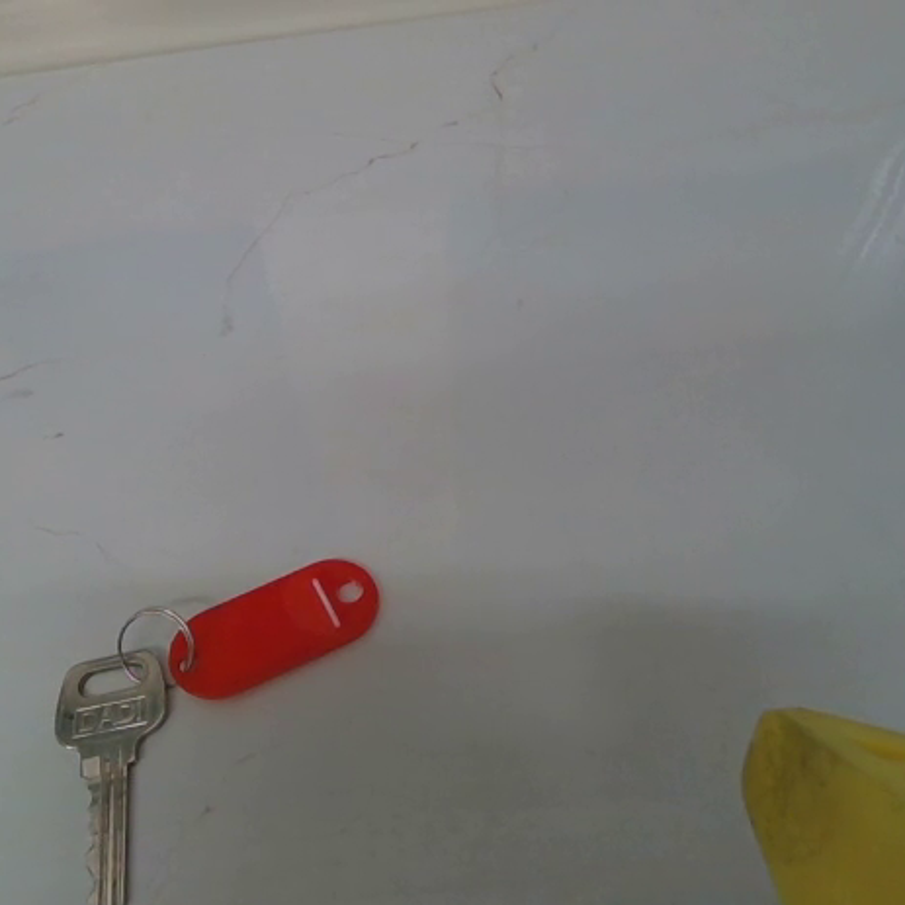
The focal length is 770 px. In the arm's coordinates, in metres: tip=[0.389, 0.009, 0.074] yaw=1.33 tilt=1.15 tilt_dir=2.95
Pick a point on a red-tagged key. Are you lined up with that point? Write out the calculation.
Red-tagged key: pixel (260, 638)
Spot straight below the gripper: (398, 861)
Gap right in the picture ~ -0.028 m
Gap up in the picture ~ 0.044 m
Picture right, in the arm's axes = (cos(yaw), sin(yaw)) = (cos(1.33), sin(1.33)) = (0.238, 0.971)
Picture up, in the arm's axes = (-sin(yaw), cos(yaw)) = (-0.971, 0.238)
Move = gap right * picture right + gap up * picture up = -0.028 * (0.238, 0.971) + 0.044 * (-0.971, 0.238) = (-0.049, -0.017) m
Goal = tip + move = (0.389, 0.009) + (-0.049, -0.017) = (0.340, -0.008) m
Distance to move = sqrt((-0.049)**2 + (-0.017)**2) = 0.052 m
Lined up (within 0.02 m)? 0.052 >= 0.02, so no
